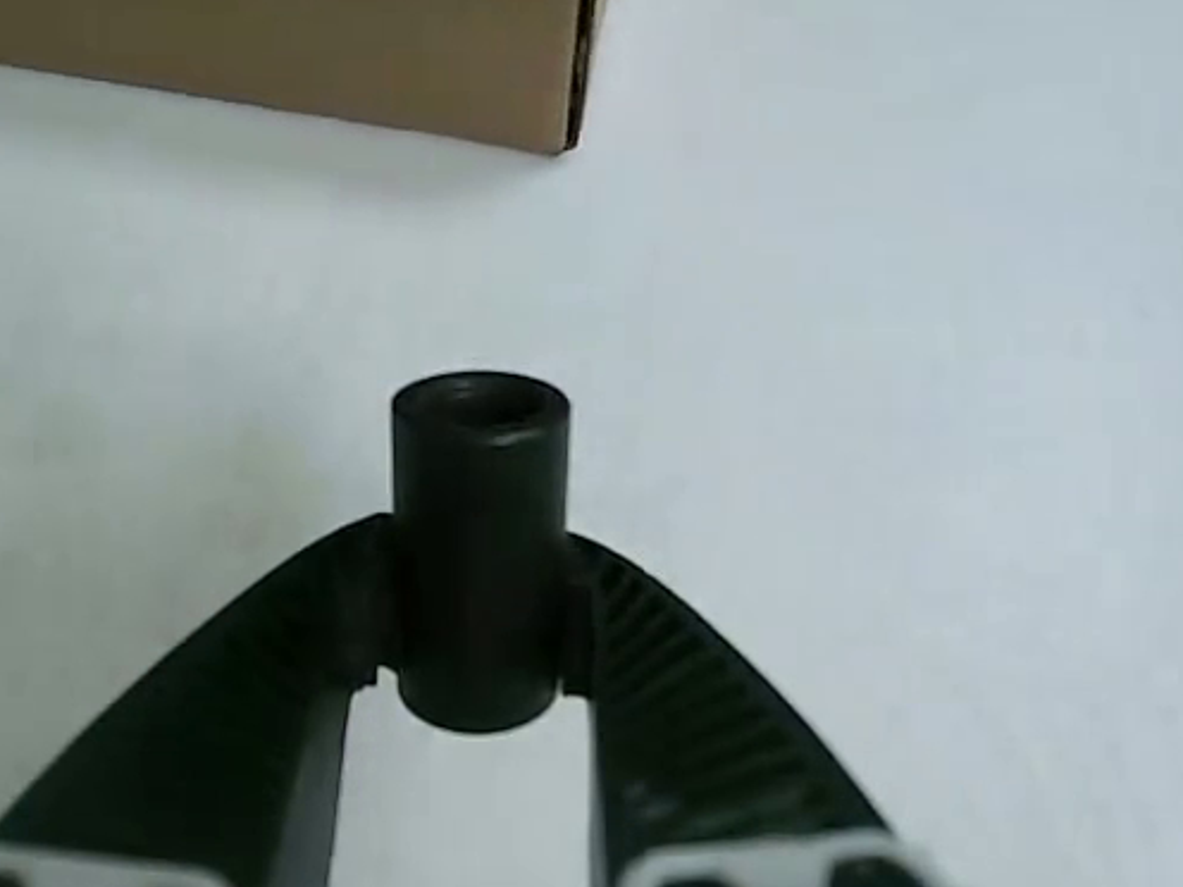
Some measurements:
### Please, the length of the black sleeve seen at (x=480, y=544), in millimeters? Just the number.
42

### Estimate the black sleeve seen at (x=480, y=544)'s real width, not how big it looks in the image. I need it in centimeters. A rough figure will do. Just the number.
2

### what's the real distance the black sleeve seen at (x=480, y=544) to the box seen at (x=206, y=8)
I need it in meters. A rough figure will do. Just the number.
0.16

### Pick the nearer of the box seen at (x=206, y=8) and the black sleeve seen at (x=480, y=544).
black sleeve

